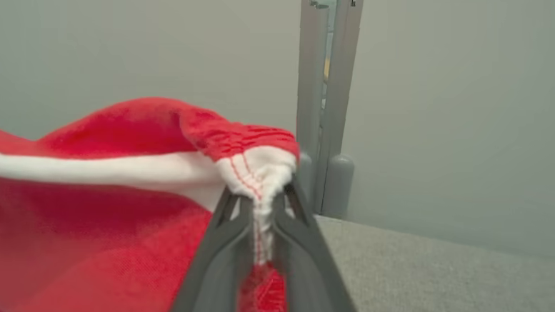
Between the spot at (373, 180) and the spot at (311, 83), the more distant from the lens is the spot at (373, 180).
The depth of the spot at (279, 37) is 485 mm.
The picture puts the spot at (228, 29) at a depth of 492 mm.
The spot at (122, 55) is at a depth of 550 mm.
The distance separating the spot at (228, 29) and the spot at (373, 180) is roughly 330 mm.
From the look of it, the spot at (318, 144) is 571 mm from the camera.
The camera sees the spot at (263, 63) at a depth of 512 mm.
